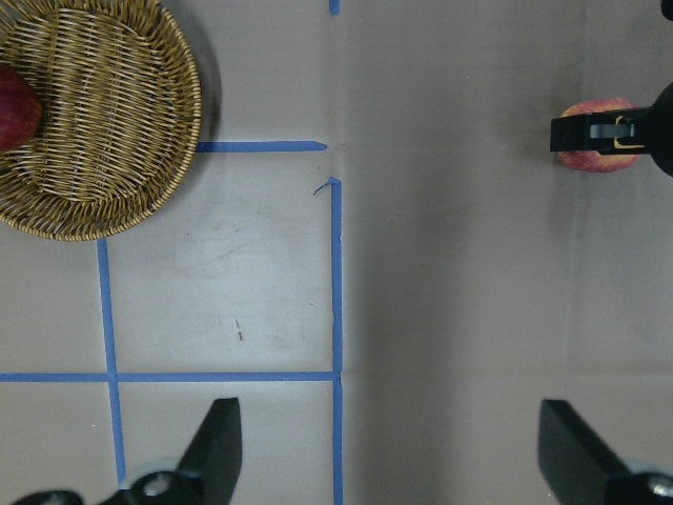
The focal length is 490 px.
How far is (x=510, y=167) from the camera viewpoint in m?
0.48

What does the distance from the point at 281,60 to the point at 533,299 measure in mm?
348

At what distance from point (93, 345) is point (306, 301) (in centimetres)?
23.1

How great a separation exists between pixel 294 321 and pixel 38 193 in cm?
28.5

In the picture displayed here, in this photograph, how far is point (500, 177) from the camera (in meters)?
0.48

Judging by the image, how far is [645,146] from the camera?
335 mm

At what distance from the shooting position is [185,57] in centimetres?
43.3

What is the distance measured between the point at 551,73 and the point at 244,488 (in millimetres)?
537

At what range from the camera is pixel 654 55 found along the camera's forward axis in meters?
0.47

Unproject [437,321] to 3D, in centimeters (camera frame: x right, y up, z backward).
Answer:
(10.3, -7.0, -50.7)

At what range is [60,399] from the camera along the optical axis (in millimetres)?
523

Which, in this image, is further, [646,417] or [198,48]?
[646,417]

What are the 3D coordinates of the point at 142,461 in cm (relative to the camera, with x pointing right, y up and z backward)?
(-21.6, -22.7, -53.4)

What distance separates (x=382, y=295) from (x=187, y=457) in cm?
39.7

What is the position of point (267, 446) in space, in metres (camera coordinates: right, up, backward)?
(-0.078, -0.209, -0.530)

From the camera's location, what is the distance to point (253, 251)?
1.635ft

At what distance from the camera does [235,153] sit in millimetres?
484

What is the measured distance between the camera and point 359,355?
513 millimetres

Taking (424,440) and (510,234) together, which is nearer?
(510,234)

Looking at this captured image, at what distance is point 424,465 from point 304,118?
388 mm
